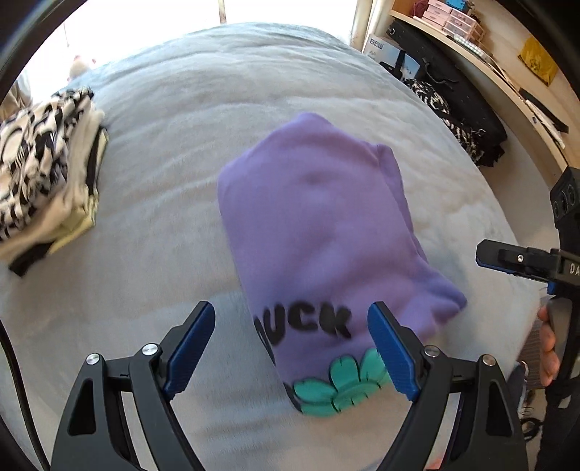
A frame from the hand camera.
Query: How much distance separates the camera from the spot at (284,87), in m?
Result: 0.402 m
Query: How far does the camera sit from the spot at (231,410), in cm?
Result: 18.3 cm
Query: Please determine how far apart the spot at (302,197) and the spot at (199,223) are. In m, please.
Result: 0.143 m
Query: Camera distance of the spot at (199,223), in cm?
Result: 26.2 cm
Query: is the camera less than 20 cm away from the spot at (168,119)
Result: No
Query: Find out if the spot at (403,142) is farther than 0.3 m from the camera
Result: Yes
